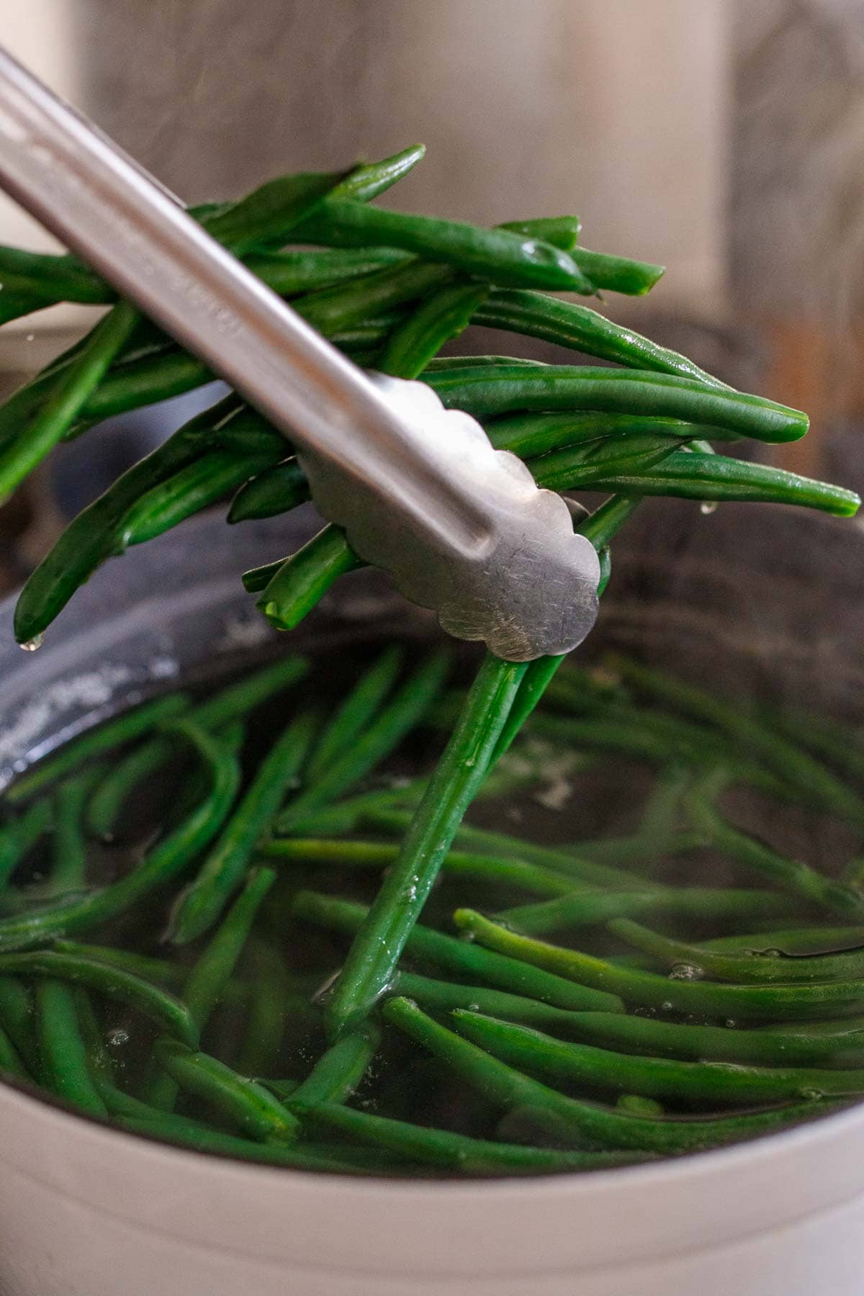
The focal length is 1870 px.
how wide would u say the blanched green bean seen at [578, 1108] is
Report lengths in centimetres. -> Approximately 0.9 cm.
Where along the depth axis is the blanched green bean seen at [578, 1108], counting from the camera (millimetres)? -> Approximately 451 mm.
